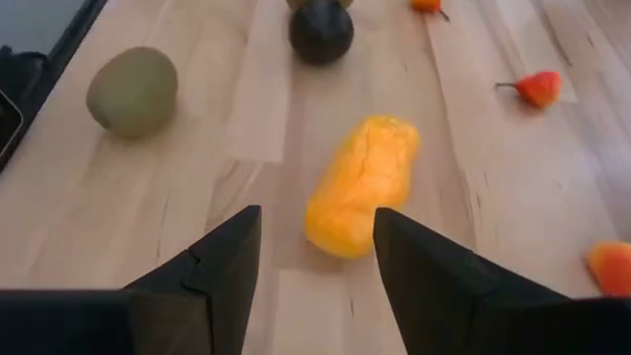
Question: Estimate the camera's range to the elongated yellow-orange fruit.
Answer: 20.6 cm

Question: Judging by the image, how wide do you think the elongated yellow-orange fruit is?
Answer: 4.8 cm

